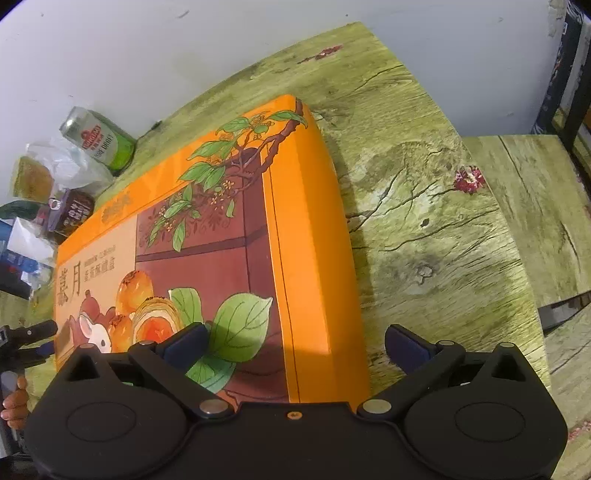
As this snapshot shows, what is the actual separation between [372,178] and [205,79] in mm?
354

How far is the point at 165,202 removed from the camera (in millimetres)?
198

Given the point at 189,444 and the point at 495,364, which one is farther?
the point at 495,364

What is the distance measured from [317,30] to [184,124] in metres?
0.257

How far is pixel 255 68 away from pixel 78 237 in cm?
35.0

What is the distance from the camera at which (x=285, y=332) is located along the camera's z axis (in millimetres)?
119

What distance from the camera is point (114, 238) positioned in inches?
8.65

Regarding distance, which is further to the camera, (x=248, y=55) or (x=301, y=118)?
(x=248, y=55)

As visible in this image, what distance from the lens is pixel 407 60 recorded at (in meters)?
0.387

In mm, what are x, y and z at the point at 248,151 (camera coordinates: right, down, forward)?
(-28, -54, 162)

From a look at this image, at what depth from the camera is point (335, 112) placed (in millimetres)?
260

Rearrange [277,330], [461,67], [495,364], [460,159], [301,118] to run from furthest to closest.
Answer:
[461,67] > [460,159] > [301,118] > [277,330] > [495,364]

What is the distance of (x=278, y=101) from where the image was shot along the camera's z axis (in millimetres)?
173

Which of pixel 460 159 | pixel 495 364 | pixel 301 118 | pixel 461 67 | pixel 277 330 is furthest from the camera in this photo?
pixel 461 67

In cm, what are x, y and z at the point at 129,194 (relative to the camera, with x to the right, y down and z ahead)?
(-15.7, -4.6, 22.9)

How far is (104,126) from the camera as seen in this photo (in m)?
0.385

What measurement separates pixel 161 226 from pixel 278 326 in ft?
0.420

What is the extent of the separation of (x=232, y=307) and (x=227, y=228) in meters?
0.043

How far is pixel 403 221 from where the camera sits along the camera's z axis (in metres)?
0.189

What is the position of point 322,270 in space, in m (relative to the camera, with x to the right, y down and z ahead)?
(0.012, 0.014, 0.125)

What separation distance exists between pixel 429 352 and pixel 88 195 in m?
0.625

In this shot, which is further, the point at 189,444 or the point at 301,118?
the point at 301,118

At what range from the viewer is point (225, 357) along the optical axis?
0.416 feet
